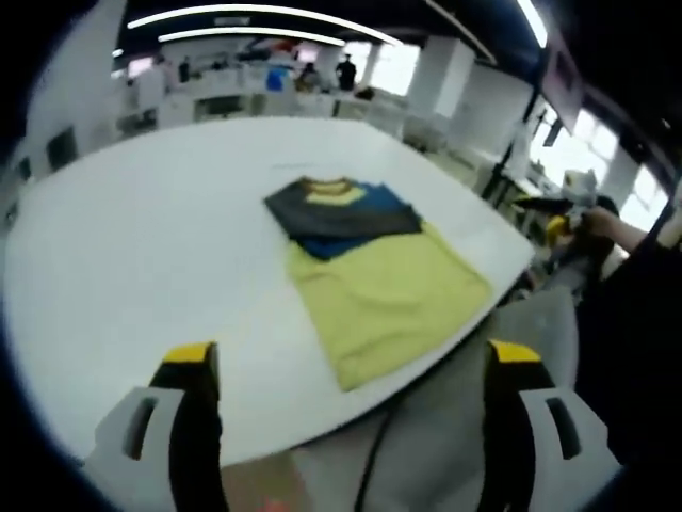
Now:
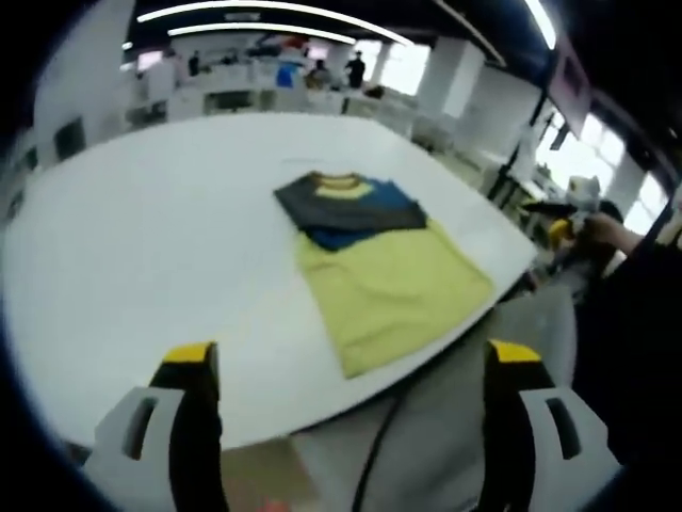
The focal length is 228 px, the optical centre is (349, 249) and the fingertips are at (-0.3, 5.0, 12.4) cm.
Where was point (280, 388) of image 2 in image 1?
[276, 403]
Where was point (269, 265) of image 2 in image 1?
[259, 275]
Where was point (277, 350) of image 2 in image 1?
[271, 363]
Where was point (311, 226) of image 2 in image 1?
[302, 235]
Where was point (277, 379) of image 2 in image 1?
[272, 393]
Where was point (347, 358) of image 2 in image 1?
[343, 371]
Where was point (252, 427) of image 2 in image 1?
[251, 438]
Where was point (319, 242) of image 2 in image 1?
[310, 251]
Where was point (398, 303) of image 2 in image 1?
[393, 311]
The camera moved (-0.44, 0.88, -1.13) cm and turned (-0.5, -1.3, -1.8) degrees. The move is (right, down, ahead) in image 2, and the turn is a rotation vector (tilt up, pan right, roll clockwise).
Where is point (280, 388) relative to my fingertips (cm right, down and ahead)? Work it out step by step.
Match in image 1: (276, 403)
Lens distortion: too large to triangulate
Depth ≈ 20.8 cm
Right of the camera ≈ -7.6 cm
Down from the camera ≈ 15.3 cm
From the fingertips = (right, down, depth) - fingertips = (-7.6, 15.3, 20.8) - (-0.3, 5.0, 12.4) = (-7.3, 10.3, 8.4) cm
Between the fingers? no
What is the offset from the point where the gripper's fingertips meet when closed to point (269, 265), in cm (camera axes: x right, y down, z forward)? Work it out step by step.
Match in image 1: (259, 275)
Lens distortion: small
Without the rotation = (259, 275) rotated by (0.5, 1.3, 1.8) degrees = (264, 270)
Parallax in x = 264 - 269 = -5 px, too small to triangulate
Depth ≈ 32.4 cm
Right of the camera ≈ -12.0 cm
Down from the camera ≈ 2.3 cm
From the fingertips = (right, down, depth) - fingertips = (-12.0, 2.3, 32.4) - (-0.3, 5.0, 12.4) = (-11.7, -2.7, 20.0) cm
Between the fingers? no
